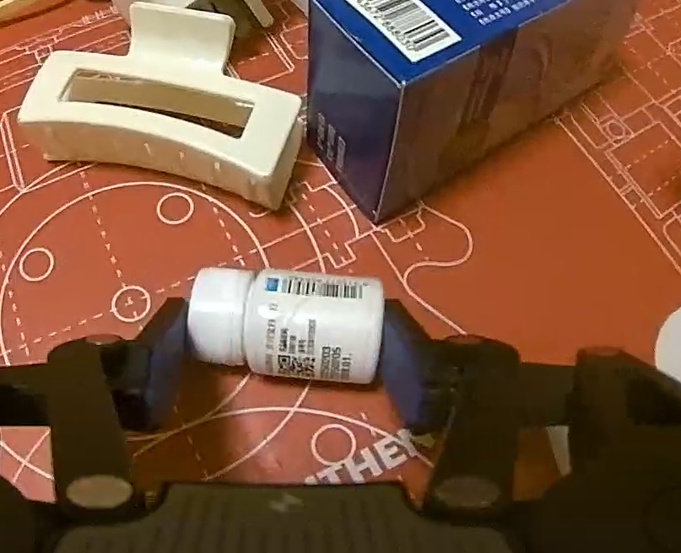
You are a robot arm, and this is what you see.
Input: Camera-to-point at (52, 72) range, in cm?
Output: 18 cm
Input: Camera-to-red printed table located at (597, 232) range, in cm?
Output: 20 cm
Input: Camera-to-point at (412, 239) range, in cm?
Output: 19 cm
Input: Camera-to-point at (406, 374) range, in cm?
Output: 12 cm
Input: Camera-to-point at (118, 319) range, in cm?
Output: 17 cm
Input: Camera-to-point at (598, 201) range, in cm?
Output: 20 cm
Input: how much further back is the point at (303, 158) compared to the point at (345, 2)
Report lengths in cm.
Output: 6 cm
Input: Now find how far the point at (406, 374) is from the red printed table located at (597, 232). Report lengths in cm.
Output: 11 cm
